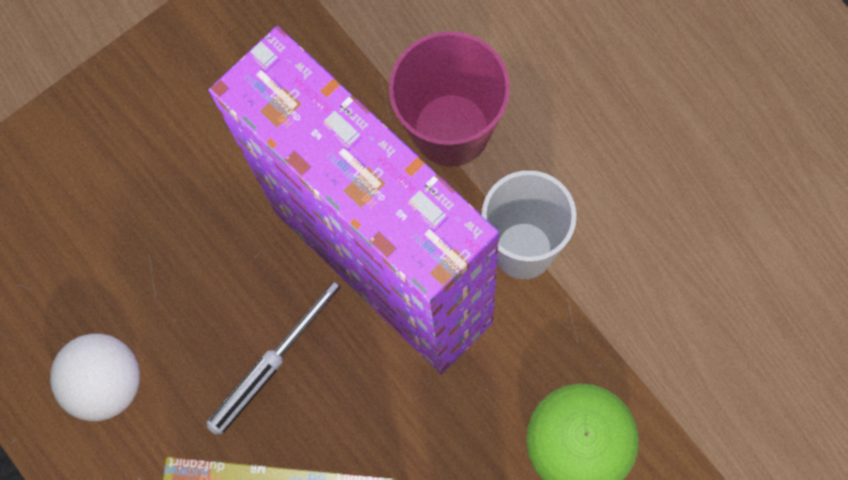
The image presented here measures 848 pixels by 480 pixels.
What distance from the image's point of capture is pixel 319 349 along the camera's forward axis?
1034 mm

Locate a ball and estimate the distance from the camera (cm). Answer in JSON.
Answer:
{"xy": [94, 377], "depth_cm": 96.9}

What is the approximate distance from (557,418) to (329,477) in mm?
212

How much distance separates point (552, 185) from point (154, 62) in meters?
0.369

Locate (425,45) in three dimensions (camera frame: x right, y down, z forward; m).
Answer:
(0.001, -0.149, 1.000)

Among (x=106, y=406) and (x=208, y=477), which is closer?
(x=208, y=477)

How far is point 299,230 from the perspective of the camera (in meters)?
1.019

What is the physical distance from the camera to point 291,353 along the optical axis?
103.4 cm

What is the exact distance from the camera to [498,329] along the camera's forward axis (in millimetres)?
1033

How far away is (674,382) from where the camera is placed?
1.018 m

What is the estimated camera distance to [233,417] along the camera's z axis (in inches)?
39.82

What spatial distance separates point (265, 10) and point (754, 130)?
0.421 meters

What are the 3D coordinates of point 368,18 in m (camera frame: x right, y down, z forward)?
(-0.047, -0.188, 1.105)

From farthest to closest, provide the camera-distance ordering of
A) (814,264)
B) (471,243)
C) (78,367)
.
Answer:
(814,264), (78,367), (471,243)

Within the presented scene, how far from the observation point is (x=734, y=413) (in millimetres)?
1010

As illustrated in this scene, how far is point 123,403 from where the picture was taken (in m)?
0.989

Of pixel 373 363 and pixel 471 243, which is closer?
pixel 471 243

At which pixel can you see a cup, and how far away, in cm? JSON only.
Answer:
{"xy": [529, 221], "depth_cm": 104.3}

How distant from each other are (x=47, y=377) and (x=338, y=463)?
0.797 feet
